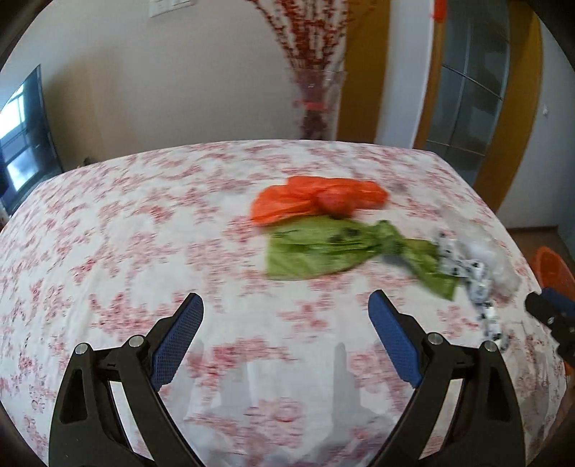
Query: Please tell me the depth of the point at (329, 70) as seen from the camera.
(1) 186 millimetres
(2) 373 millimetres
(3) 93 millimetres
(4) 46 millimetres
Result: (2) 373 millimetres
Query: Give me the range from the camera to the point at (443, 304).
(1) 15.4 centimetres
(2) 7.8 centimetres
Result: (1) 15.4 centimetres
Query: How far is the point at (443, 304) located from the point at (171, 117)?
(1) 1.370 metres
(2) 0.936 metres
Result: (2) 0.936 metres
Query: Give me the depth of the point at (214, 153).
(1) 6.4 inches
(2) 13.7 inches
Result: (2) 13.7 inches
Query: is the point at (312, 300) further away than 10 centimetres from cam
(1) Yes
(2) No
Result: (1) Yes
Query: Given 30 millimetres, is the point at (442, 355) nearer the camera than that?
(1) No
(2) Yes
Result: (1) No
